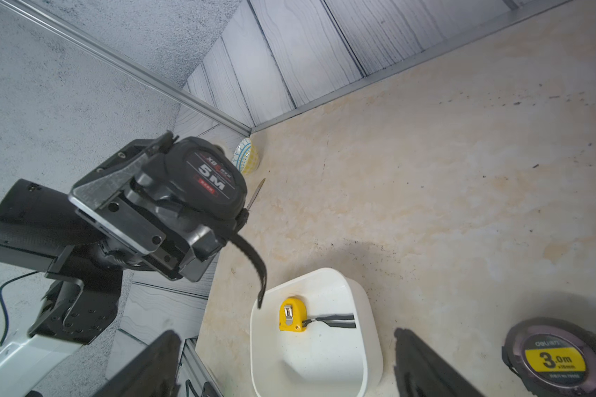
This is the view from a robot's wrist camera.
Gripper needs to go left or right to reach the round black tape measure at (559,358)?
Going by the photo, right.
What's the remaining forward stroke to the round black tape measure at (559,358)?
Approx. 56 mm.
